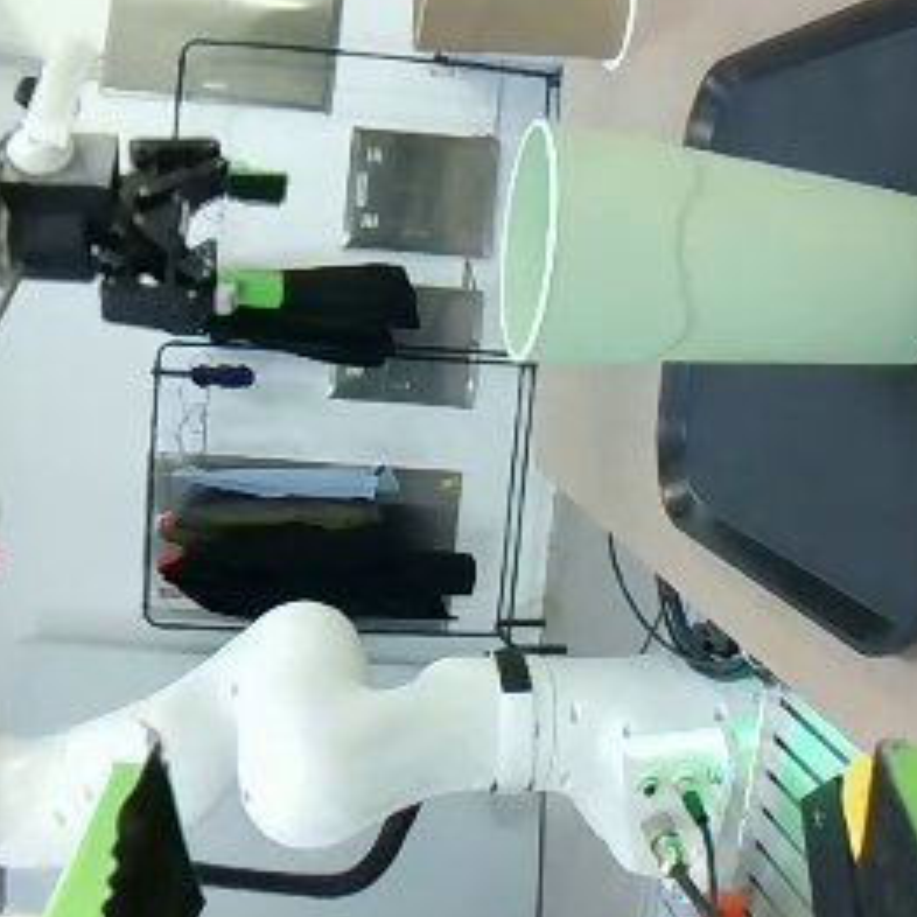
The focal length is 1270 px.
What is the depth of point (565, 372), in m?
1.06
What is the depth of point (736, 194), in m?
0.43
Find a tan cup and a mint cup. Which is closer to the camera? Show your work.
Tan cup: pixel (477, 5), depth ≈ 89.9 cm
Mint cup: pixel (642, 250), depth ≈ 41.5 cm
Comparison: 41.5 < 89.9
Closer: mint cup
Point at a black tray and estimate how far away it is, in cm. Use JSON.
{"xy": [820, 477], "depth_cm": 55.9}
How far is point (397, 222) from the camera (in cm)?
429.6
